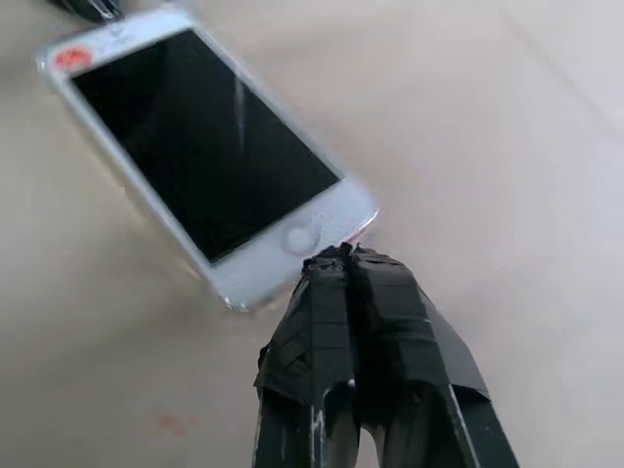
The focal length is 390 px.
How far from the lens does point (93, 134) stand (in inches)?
5.23

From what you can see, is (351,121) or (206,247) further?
(351,121)

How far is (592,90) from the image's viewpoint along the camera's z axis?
0.597 ft

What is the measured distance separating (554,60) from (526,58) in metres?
0.01

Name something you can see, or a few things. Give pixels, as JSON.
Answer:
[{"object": "phone", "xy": [205, 147]}]

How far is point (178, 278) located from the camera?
119mm

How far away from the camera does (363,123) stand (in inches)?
6.07

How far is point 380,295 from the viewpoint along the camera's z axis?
0.07 m

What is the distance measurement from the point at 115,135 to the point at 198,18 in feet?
0.22

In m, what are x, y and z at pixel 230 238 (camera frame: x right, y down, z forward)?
(-0.024, 0.001, 0.120)

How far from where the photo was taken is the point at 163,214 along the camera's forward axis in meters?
0.12

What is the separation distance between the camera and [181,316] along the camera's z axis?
114 mm

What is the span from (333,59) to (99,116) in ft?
0.32

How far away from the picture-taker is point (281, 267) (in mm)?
118

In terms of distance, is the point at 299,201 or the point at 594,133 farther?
the point at 594,133

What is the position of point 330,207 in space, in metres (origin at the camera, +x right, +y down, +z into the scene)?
(0.007, -0.009, 0.129)
